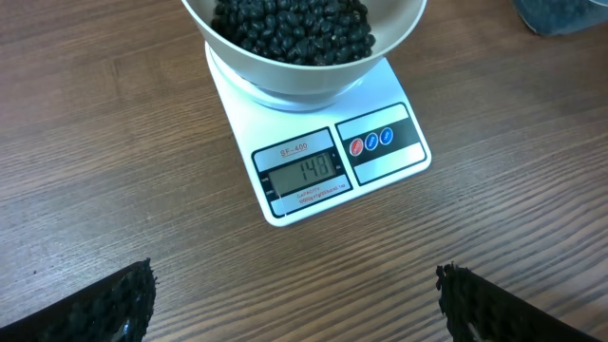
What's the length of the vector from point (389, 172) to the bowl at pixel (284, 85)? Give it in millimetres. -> Approximately 116 mm
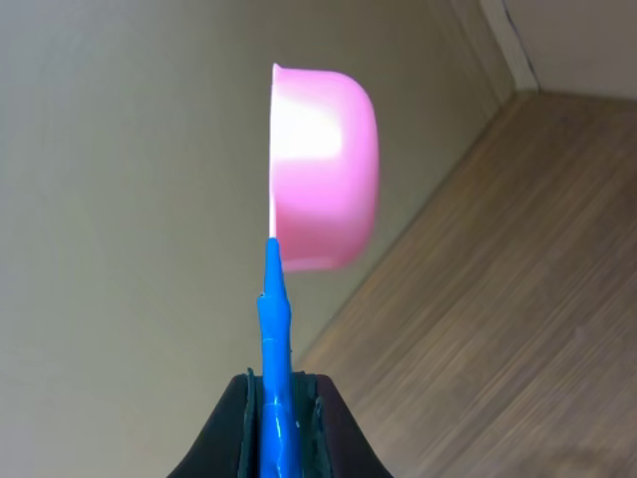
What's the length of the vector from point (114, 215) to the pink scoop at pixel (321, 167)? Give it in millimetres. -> Approximately 353 mm
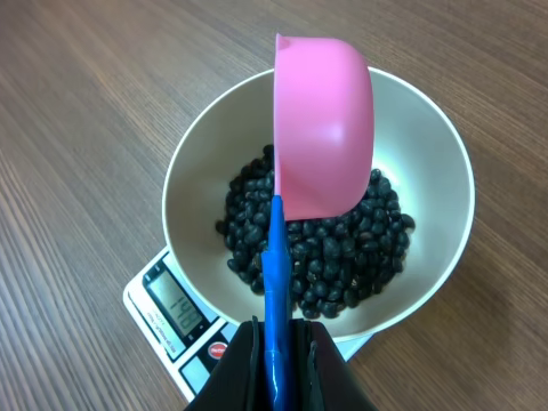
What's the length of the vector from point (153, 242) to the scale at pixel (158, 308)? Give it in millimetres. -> Approximately 64 mm
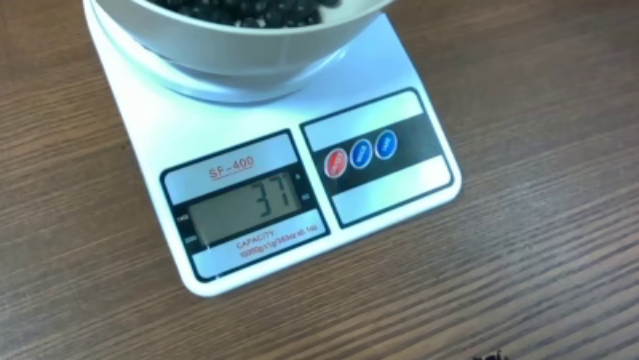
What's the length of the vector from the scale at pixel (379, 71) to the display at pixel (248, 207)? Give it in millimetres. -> Approximately 101 mm
